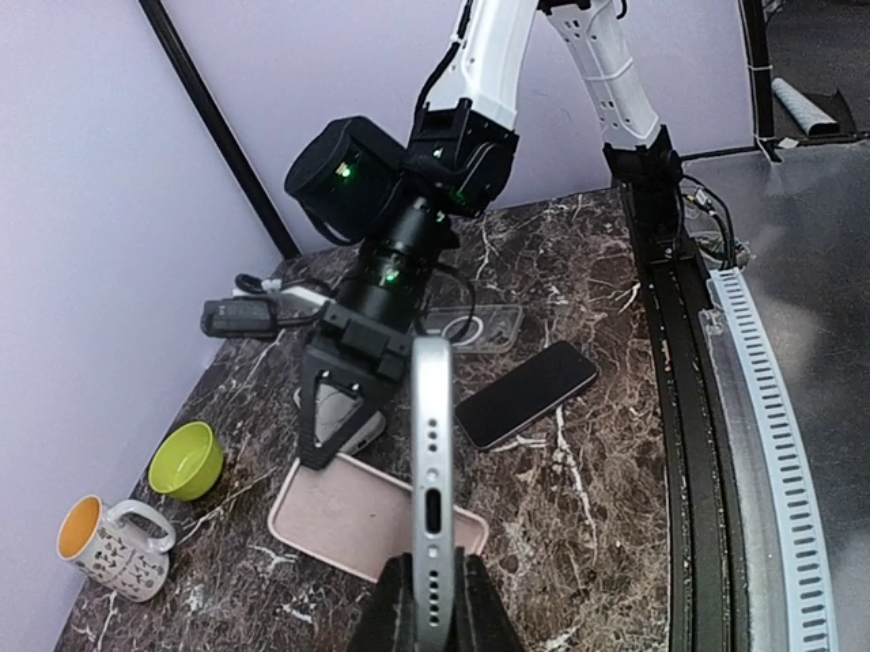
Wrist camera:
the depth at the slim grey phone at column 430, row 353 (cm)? 8.4 cm
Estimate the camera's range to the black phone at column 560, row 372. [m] 0.459 m
